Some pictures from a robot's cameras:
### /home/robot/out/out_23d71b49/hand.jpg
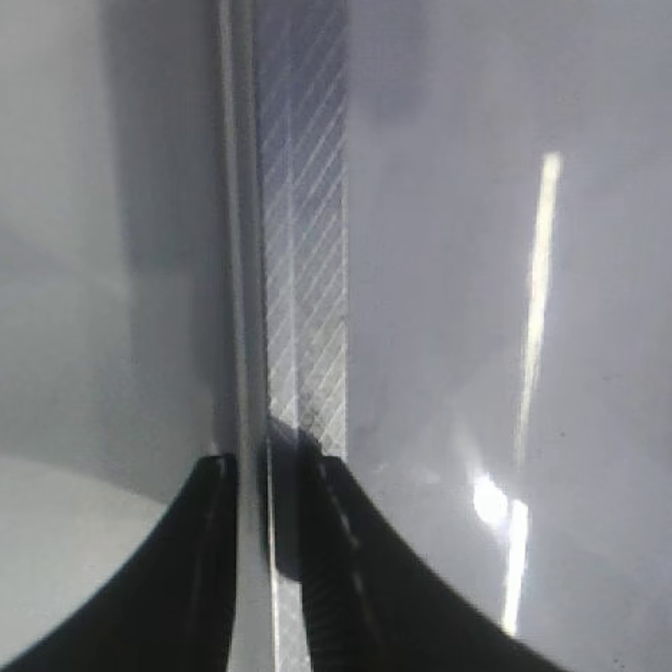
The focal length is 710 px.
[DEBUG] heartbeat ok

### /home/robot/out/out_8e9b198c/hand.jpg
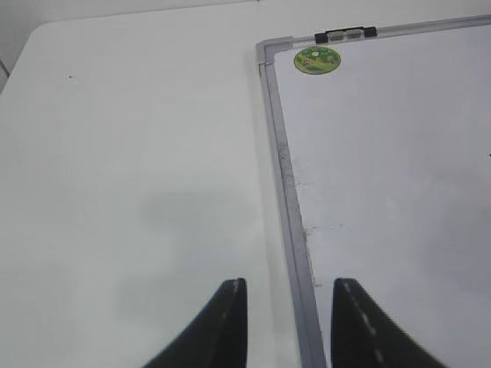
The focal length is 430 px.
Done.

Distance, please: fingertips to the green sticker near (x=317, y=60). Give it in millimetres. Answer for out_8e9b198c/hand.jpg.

442

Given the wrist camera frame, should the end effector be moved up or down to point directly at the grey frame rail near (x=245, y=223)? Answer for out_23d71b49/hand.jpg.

up

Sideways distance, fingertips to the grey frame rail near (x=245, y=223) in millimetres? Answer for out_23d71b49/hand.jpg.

left: 5

